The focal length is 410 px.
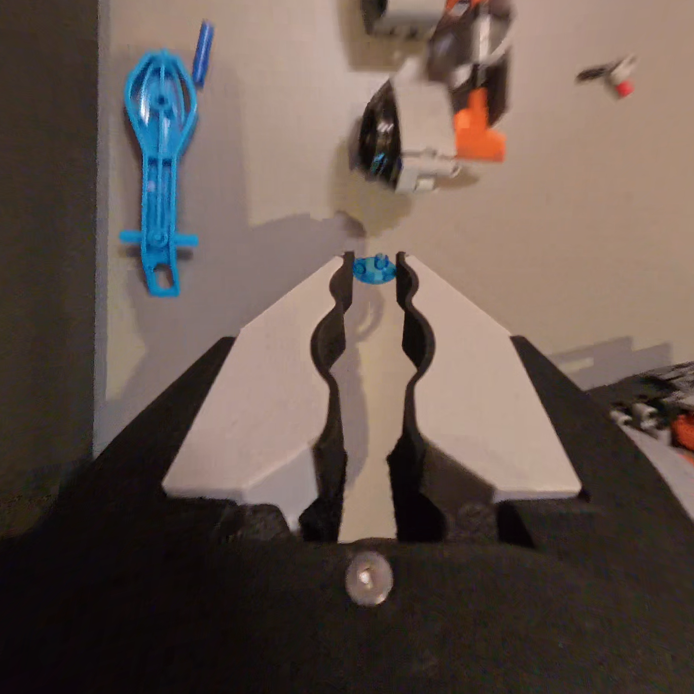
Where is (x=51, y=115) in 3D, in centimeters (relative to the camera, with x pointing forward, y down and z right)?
(14.1, -8.3, -10.4)

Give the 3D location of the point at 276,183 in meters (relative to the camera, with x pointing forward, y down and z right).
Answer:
(0.181, -0.076, -0.032)

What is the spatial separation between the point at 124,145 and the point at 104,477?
150 millimetres

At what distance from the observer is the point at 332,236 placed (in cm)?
19.2

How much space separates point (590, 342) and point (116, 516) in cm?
25.2

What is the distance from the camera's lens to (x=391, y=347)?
0.696 ft

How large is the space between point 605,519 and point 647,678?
0.020m

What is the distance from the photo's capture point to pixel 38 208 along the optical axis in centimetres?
14.8

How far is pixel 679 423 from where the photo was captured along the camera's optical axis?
0.202 metres

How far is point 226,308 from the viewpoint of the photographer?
19.0 cm

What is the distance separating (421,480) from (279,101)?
0.558ft

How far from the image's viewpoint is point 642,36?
20.0cm

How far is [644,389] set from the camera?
22.3 centimetres

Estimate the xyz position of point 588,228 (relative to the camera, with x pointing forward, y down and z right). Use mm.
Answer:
(221, -70, 140)

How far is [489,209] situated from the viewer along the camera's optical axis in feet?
0.673

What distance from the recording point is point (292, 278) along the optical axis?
19.3cm
